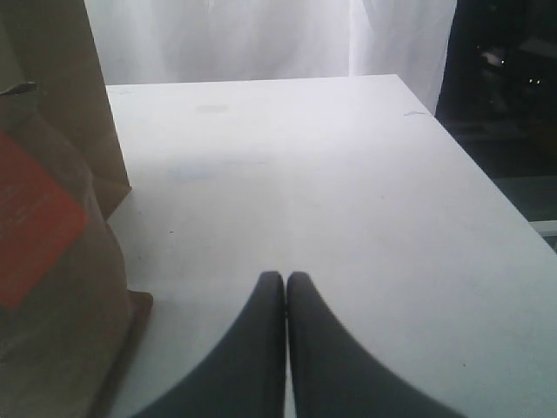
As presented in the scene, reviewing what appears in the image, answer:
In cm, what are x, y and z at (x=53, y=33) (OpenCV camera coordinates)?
(-16.3, -11.4, 31.6)

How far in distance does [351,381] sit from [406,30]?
0.79 metres

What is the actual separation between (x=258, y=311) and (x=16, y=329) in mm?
168

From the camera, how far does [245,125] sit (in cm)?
60.7

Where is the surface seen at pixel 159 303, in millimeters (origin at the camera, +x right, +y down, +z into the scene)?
(-92, 90, 338)

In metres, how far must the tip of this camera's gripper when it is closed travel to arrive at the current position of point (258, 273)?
0.25

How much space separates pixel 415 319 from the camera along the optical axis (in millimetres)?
328

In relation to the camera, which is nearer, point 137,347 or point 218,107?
point 137,347

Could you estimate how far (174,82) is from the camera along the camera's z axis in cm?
79.2

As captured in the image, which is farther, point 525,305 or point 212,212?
point 212,212

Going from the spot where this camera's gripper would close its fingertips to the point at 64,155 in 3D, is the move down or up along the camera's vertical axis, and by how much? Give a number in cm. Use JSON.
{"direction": "up", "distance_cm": 5.0}

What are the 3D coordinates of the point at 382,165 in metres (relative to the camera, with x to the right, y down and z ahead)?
(0.127, -0.029, 0.518)

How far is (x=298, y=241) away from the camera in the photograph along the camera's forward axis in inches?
15.74

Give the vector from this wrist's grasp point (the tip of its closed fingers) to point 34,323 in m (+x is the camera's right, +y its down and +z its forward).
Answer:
(-0.120, 0.035, 0.095)

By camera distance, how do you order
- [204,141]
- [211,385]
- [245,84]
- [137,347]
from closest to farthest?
1. [211,385]
2. [137,347]
3. [204,141]
4. [245,84]

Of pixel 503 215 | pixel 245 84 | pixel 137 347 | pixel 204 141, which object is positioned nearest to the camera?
pixel 137 347

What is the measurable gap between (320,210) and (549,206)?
1.06 meters

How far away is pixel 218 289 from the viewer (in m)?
0.35

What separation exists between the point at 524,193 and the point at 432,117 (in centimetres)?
82.1

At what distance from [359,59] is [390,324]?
0.58 metres

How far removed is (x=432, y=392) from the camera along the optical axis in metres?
0.28

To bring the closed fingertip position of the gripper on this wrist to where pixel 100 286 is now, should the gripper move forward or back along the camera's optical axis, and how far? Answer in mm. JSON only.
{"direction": "forward", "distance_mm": 145}

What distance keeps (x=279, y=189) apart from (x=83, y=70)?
0.22 metres

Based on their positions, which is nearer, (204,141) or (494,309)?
(494,309)

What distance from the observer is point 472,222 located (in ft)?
1.40

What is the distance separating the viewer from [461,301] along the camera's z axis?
341 millimetres

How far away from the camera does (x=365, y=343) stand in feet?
1.01
